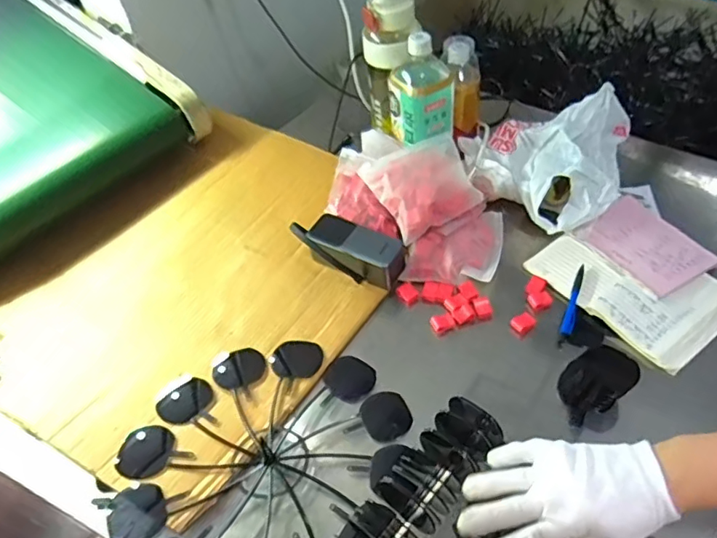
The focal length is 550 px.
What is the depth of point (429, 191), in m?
0.759
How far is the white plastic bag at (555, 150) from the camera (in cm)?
80.6
